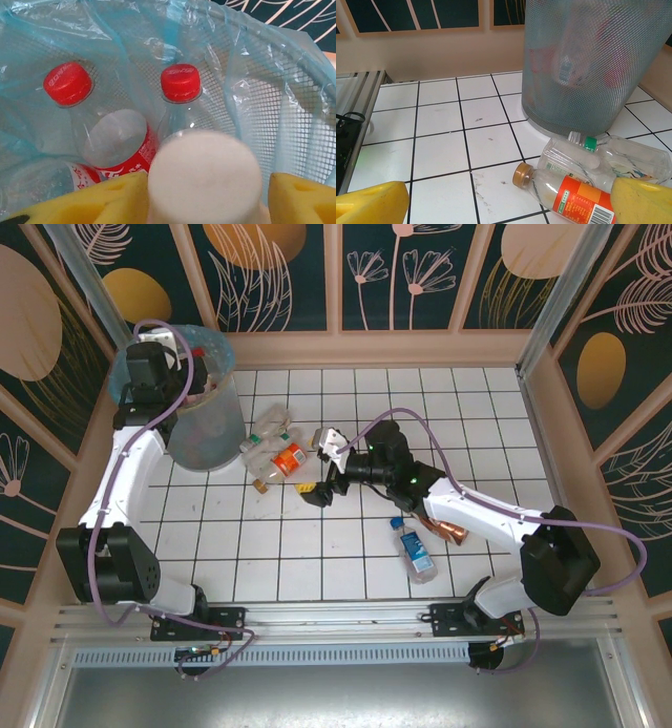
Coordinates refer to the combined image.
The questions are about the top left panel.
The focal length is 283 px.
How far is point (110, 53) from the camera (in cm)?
21.7
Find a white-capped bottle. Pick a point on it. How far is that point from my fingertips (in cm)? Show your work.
Where the fingertips would meet: pixel (207, 186), depth ≈ 9.4 cm
White-capped bottle: pixel (205, 185), depth ≈ 7.9 cm
Forward = object depth - fingertip depth = 7.9 - 9.4 = -1.5 cm
Right of the fingertips ≈ -0.1 cm
Down from the fingertips ≈ -0.5 cm
Total distance = sqrt(forward^2 + right^2 + down^2) = sqrt((-1.5)^2 + (-0.1)^2 + (-0.5)^2) = 1.6 cm
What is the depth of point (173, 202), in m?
0.076
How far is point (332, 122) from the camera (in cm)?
16.2
